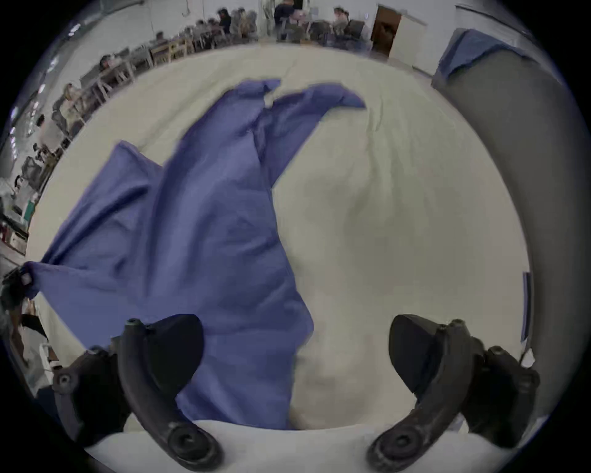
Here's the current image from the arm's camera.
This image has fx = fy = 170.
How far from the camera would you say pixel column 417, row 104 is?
Looks like 32.7 cm.

